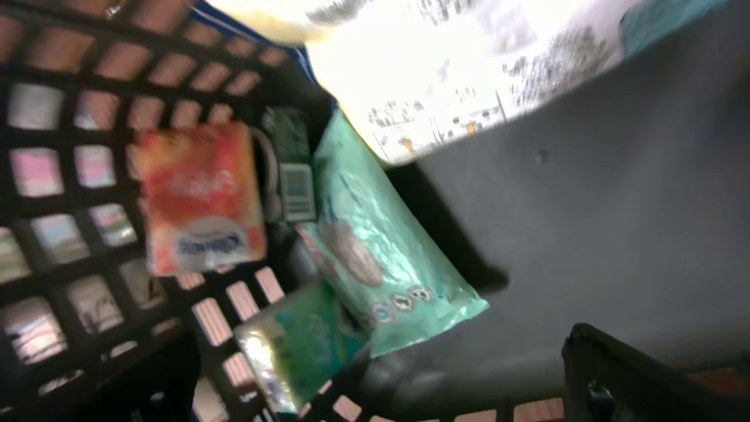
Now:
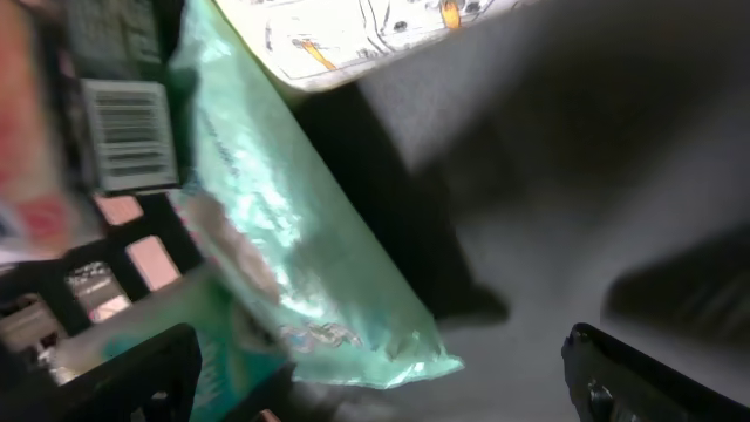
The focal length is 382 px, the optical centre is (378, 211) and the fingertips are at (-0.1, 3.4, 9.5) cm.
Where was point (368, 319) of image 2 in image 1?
[435, 279]
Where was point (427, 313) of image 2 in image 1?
[464, 280]
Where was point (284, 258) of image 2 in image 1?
[387, 251]
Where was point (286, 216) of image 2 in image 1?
[389, 227]
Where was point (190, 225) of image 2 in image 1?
[314, 247]
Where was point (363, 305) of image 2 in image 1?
[432, 272]
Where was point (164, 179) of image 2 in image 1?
[309, 216]
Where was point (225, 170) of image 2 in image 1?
[354, 205]
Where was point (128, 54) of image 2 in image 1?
[297, 151]
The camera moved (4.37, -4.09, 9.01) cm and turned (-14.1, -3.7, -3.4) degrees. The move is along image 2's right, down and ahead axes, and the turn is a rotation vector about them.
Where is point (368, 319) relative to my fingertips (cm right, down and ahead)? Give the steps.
In image 1: (435, 279)
Lens distortion: small
Corrected for the turn = (435, 279) rotated by (14.1, 3.7, 3.4) degrees = (458, 188)
Parallax in y = 188 − 319 = -131 px
Pixels from centre = 188 − 211 = -23 px
Depth = (focal length × move down − pixels from centre × move ahead) ÷ parallax = (382 × (-4.09) − (-23) × 9.01) ÷ (-131) = (-1562.38 − (-207.23)) ÷ (-131) = -1355.15 ÷ (-131) = 10.3 cm
Right of the camera = (x − centre x) × depth ÷ focal length = (368 − 378) × 10.3 ÷ 382 = -0.3 cm
Down from the camera = (y − centre y) × depth ÷ focal length = (319 − 211) × 10.3 ÷ 382 = 2.9 cm
From the fingertips = (right, down, depth) − fingertips = (-0.3, 2.9, 10.3) − (-0.1, 3.4, 9.5) = (-0.2, -0.5, 0.8) cm
Between the fingers? maybe
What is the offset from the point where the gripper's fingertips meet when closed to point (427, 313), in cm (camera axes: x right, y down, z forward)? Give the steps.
In image 1: (464, 280)
Lens distortion: small
Corrected for the turn = (464, 280) rotated by (14.1, 3.7, 3.4) degrees = (487, 191)
Parallax in y = 191 − 313 = -122 px
Pixels from centre = 191 − 211 = -20 px
Depth = (focal length × move down − pixels from centre × move ahead) ÷ parallax = (382 × (-4.09) − (-20) × 9.01) ÷ (-122) = (-1562.38 − (-180.2)) ÷ (-122) = -1382.18 ÷ (-122) = 11.3 cm
Right of the camera = (x − centre x) × depth ÷ focal length = (427 − 378) × 11.3 ÷ 382 = 1.4 cm
Down from the camera = (y − centre y) × depth ÷ focal length = (313 − 211) × 11.3 ÷ 382 = 3.0 cm
From the fingertips = (right, down, depth) − fingertips = (1.4, 3.0, 11.3) − (-0.1, 3.4, 9.5) = (1.5, -0.4, 1.8) cm
Between the fingers? no
